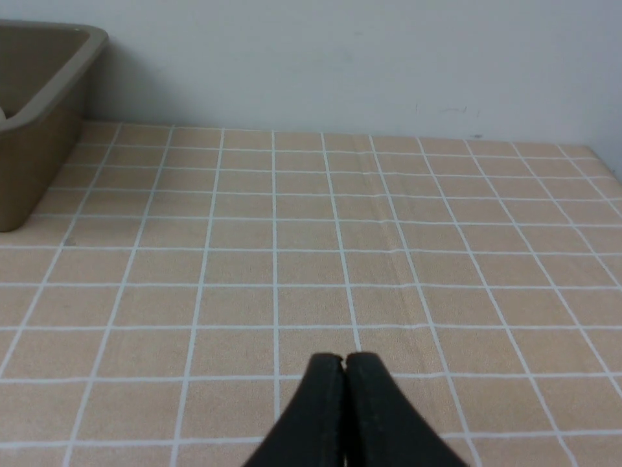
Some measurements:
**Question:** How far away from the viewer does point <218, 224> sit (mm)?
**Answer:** 439

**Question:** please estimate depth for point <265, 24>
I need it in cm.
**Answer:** 53.2

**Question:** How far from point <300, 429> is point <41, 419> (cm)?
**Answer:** 24.9

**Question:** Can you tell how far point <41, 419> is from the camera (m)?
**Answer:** 0.289

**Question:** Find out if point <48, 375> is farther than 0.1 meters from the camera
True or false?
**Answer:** true

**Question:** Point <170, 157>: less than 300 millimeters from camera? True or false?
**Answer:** false

